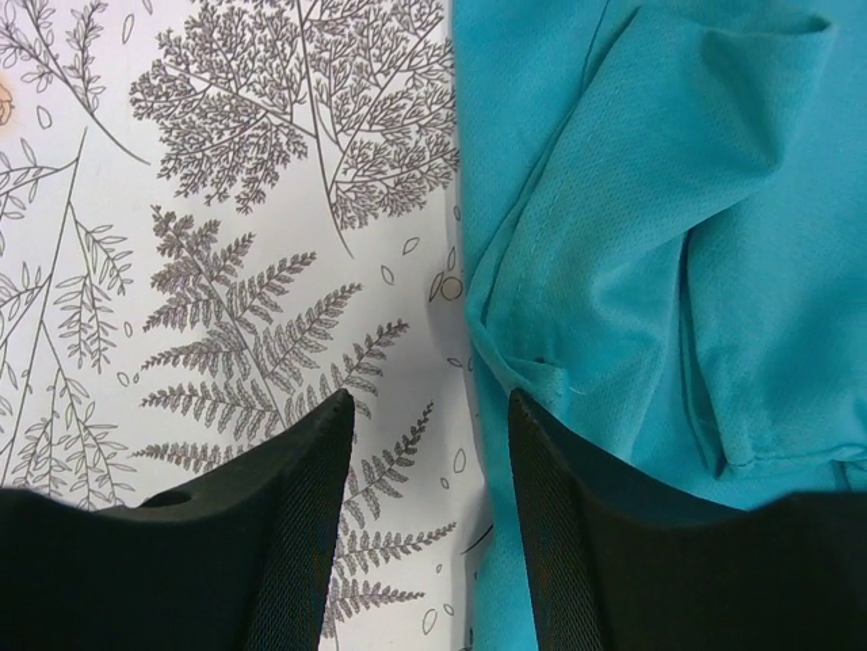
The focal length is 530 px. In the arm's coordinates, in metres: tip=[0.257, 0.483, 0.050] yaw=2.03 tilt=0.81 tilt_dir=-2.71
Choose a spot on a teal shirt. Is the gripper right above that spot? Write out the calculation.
Teal shirt: pixel (664, 176)
Where the gripper would land: (427, 383)
Gap right in the picture: about 0.064 m
Gap up in the picture: about 0.061 m
Picture right, in the arm's axes = (cos(yaw), sin(yaw)) = (cos(2.03), sin(2.03)) = (-0.443, 0.896)
Picture up, in the arm's axes = (-sin(yaw), cos(yaw)) = (-0.896, -0.443)
Move = gap right * picture right + gap up * picture up = 0.064 * (-0.443, 0.896) + 0.061 * (-0.896, -0.443) = (-0.083, 0.030) m
Goal = tip + move = (0.257, 0.483) + (-0.083, 0.030) = (0.174, 0.513) m
Distance to move = sqrt((-0.083)^2 + 0.030^2) = 0.088 m
Lined up (within 0.02 m)? 0.088 >= 0.02, so no
